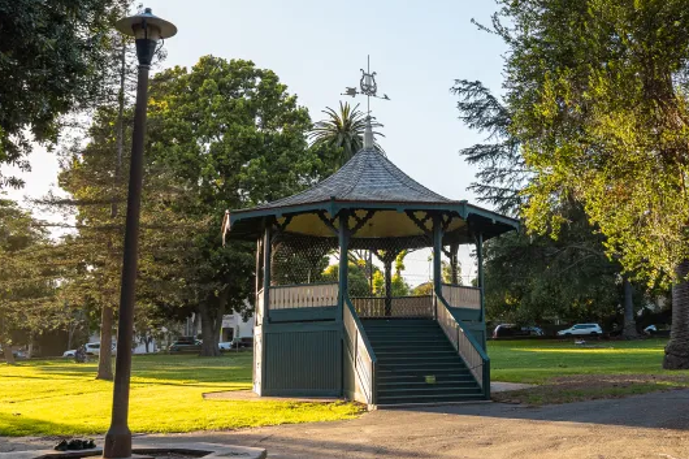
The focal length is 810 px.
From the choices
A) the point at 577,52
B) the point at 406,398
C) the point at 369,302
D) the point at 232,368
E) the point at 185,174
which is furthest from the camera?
the point at 185,174

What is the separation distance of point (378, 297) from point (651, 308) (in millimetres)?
38905

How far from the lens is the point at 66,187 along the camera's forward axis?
1338 inches

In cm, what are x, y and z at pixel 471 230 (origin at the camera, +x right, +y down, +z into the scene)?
(387, 2, 2430)

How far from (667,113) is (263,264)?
44.9 feet

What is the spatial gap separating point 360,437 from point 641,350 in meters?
30.0

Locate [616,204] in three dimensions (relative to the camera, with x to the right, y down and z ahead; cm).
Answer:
(436, -40, 1262)

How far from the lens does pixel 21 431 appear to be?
1477 centimetres

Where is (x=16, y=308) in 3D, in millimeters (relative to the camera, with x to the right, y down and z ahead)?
(-16327, 3898, 42933)

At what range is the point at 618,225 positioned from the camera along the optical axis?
12.5 metres

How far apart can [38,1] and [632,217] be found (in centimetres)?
903

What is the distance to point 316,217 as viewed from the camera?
24.4 metres

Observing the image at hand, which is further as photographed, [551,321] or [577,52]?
[551,321]

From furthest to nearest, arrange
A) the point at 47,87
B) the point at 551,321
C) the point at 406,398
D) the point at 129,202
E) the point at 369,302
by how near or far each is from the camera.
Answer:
1. the point at 551,321
2. the point at 369,302
3. the point at 406,398
4. the point at 47,87
5. the point at 129,202

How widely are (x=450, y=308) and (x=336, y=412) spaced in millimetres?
5973

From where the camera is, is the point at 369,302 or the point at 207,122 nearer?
the point at 369,302

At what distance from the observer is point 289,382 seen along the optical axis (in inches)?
844

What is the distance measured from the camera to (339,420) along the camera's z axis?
1514cm

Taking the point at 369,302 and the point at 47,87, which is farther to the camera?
the point at 369,302

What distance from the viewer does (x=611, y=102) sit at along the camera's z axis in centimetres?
1226

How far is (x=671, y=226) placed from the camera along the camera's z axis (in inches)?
476

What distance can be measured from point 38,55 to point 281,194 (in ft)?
107

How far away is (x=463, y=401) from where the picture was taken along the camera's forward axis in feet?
58.9
